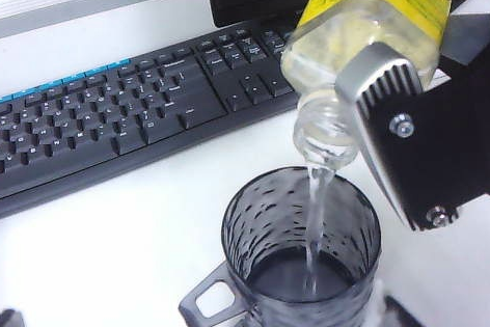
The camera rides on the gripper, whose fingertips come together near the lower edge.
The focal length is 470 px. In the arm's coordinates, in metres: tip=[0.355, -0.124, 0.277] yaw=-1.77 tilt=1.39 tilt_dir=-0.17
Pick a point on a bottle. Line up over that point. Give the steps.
Bottle: at (371, 14)
Going straight down, the gripper lands: below the picture
Error right in the picture ≈ 0.060 m
Error up in the picture ≈ 0.132 m
Picture right, in the arm's axes = (cos(yaw), sin(yaw)) = (cos(-1.77), sin(-1.77)) = (-0.198, -0.980)
Picture up, in the arm's axes = (-sin(yaw), cos(yaw)) = (0.980, -0.198)
Move = error right × picture right + error up × picture up = 0.060 × (-0.198, -0.980) + 0.132 × (0.980, -0.198) = (0.117, -0.085) m
New position = tip + move = (0.355, -0.124) + (0.117, -0.085) = (0.472, -0.209) m
Distance to move = √(0.117² + (-0.085)²) = 0.145 m
Lined up to begin with (within 0.02 m)? 0.145 ≥ 0.02, so no
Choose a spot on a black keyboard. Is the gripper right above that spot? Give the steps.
Black keyboard: at (80, 123)
Going straight down, the gripper lands: below the picture
Error right in the picture ≈ -0.157 m
Error up in the picture ≈ 0.274 m
Picture right, in the arm's axes = (cos(yaw), sin(yaw)) = (cos(-1.77), sin(-1.77)) = (-0.198, -0.980)
Picture up, in the arm's axes = (-sin(yaw), cos(yaw)) = (0.980, -0.198)
Move = error right × picture right + error up × picture up = -0.157 × (-0.198, -0.980) + 0.274 × (0.980, -0.198) = (0.300, 0.100) m
New position = tip + move = (0.355, -0.124) + (0.300, 0.100) = (0.655, -0.024) m
Distance to move = √(0.300² + 0.100²) = 0.316 m
Lined up (within 0.02 m)? 0.316 ≥ 0.02, so no
